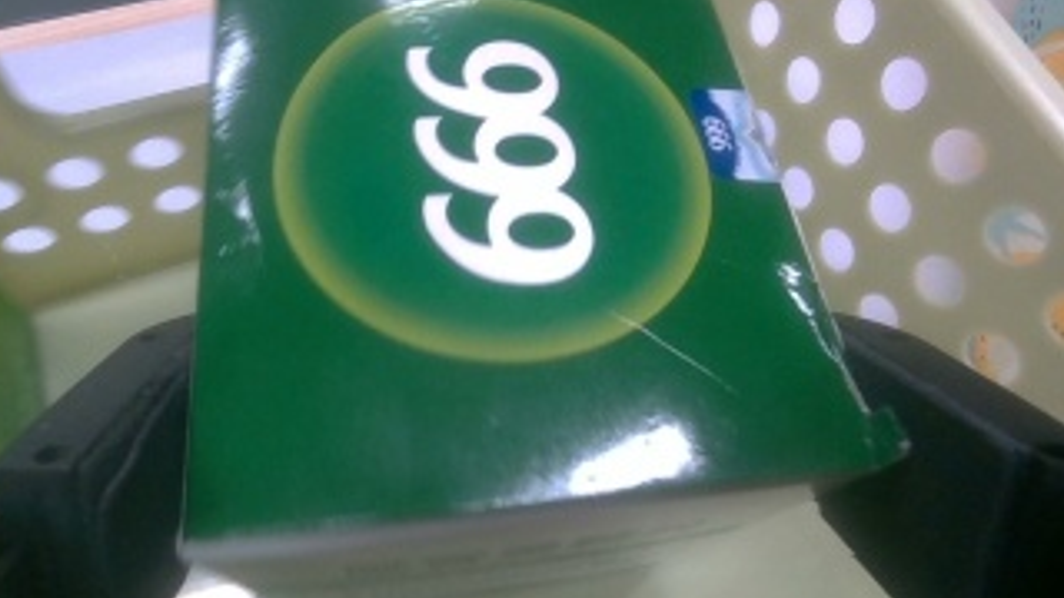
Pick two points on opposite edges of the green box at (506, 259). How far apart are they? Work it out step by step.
Actual span ≈ 6.2 cm
Opposite edges: (204, 259), (806, 259)
Span in pixels = 806 − 204 = 602 px
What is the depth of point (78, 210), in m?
0.141
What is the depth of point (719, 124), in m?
0.081
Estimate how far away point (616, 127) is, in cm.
8.0
